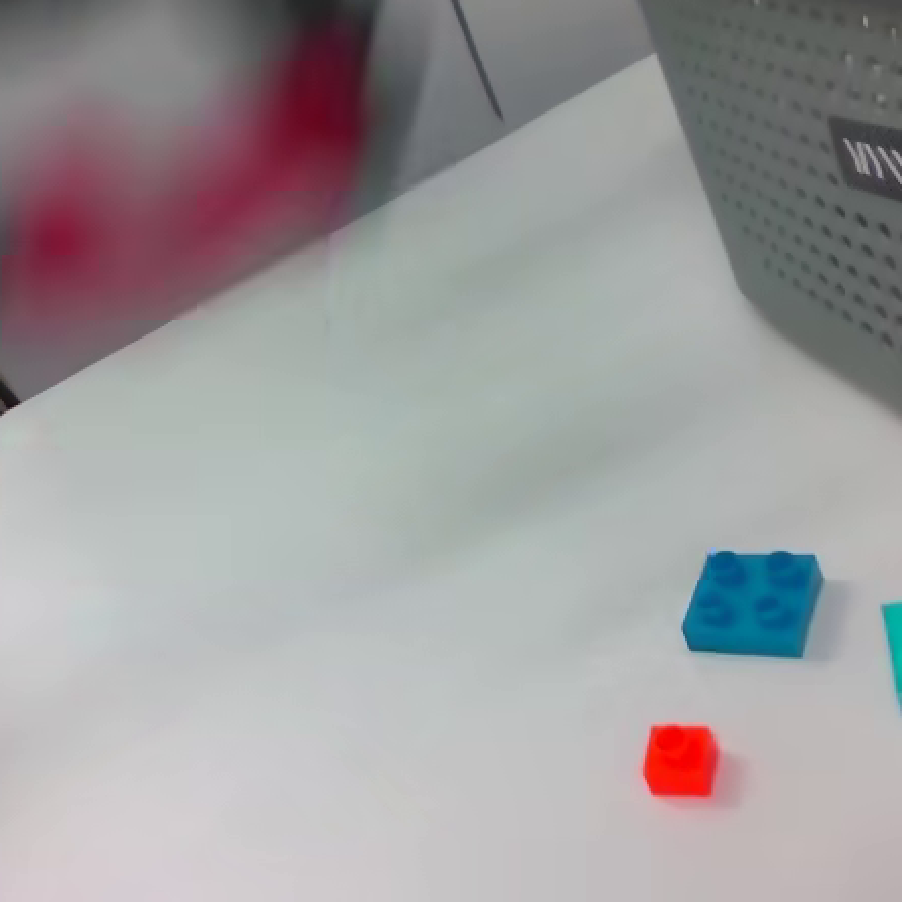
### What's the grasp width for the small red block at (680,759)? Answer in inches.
0.7in

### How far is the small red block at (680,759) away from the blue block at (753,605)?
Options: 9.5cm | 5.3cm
5.3cm

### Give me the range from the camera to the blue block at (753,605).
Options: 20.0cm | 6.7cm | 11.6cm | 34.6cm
34.6cm

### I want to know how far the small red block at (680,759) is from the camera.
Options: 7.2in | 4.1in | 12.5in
12.5in

